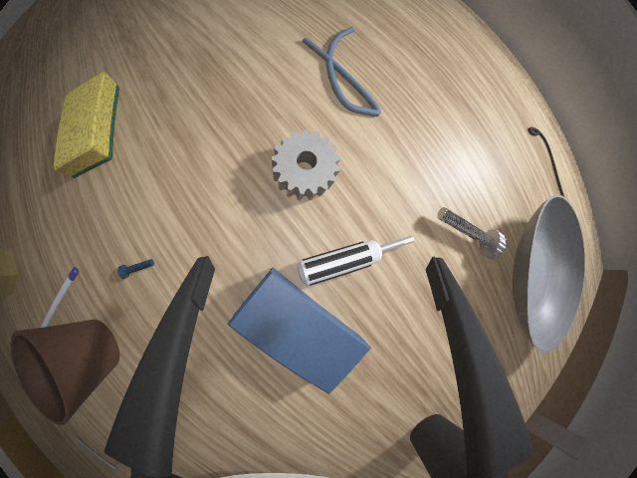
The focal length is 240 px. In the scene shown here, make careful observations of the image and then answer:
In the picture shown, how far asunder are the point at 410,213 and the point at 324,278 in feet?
0.31

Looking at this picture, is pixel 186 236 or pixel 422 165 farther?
pixel 422 165

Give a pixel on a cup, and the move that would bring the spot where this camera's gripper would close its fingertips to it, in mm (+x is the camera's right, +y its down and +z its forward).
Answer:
(84, 355), offset (-172, 73, -6)

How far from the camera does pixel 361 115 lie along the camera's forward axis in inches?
7.74

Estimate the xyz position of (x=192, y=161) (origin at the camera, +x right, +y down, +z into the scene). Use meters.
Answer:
(-0.102, -0.063, 0.173)

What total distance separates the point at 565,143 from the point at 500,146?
0.875 ft

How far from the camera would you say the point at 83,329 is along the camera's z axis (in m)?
0.12

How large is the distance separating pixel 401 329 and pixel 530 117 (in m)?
0.38

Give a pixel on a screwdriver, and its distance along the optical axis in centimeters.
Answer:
[344,260], 16.9 centimeters

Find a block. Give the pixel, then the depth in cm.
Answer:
(299, 333), 14.9 cm

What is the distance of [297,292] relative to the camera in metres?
0.15

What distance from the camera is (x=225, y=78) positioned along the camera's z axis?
0.18 m

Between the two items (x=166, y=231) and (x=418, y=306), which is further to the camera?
(x=418, y=306)

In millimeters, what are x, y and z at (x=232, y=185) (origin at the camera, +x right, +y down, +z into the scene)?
(-67, -41, 177)

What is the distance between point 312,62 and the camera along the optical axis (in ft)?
0.63

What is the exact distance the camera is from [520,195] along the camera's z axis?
0.23m

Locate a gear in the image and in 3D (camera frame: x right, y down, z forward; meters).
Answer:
(310, 155), at (-0.006, -0.061, 0.171)

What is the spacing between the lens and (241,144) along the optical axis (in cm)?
17.9

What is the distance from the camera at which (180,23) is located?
0.562 ft

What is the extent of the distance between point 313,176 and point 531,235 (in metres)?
0.21

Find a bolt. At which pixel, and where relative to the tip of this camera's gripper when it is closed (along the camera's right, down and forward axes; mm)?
[127, 271], offset (-154, 15, 43)
